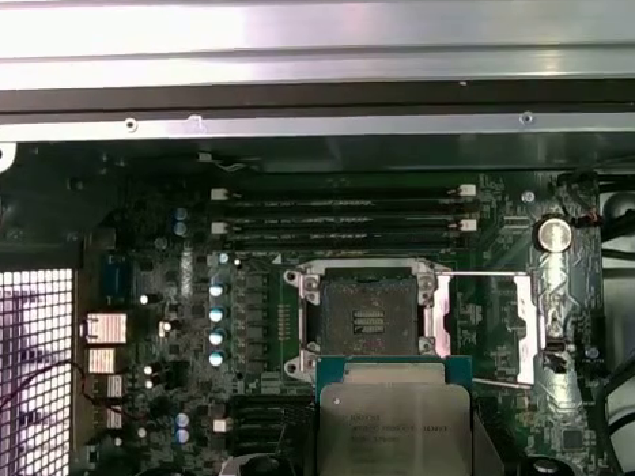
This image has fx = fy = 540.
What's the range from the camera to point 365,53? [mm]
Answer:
Around 354 mm.
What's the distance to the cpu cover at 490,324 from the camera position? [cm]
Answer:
The depth is 32.2 cm.
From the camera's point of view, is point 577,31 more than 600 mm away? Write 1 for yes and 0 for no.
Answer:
0
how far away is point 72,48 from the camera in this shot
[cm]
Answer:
The camera is 36.9 cm from point 72,48.
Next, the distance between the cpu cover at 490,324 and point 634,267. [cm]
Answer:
~10.3 cm
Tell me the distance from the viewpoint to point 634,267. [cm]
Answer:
That's 32.8 cm.
